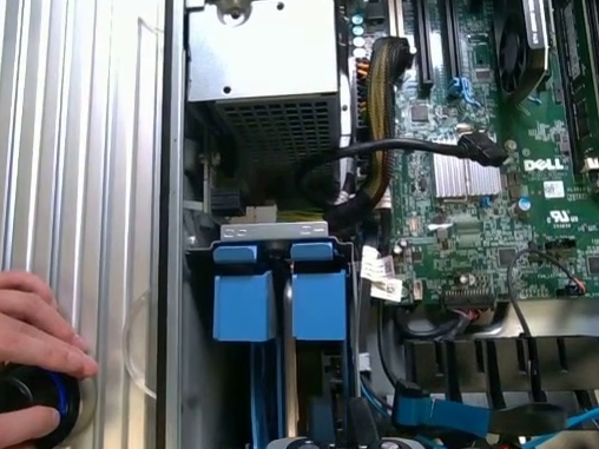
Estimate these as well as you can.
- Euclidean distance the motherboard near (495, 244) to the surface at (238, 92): 21.2 cm.
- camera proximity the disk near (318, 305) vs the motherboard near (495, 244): The disk.
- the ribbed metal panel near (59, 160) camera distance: 38.6 cm.
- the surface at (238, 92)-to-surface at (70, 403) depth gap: 12.3 cm.
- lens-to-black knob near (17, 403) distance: 29.2 cm.
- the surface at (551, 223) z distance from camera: 31.5 cm.
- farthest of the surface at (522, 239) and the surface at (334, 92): The surface at (522, 239).
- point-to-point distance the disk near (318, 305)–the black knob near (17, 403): 23.2 cm.
